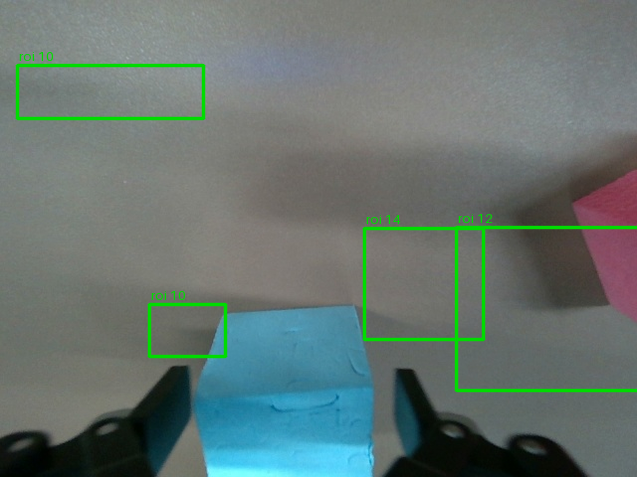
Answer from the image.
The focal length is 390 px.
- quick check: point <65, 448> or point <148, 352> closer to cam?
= point <65, 448>
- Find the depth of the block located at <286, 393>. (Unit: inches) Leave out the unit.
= 5.1
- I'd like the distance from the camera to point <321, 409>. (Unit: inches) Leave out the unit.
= 5.1
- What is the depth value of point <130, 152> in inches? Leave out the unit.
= 6.1
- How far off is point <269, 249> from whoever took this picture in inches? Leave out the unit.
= 6.7
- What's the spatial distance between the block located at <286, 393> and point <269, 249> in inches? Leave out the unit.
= 2.5
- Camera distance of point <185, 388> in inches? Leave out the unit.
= 5.9
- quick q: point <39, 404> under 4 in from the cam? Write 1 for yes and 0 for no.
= 0
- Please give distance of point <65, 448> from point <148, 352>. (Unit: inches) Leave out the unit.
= 3.1
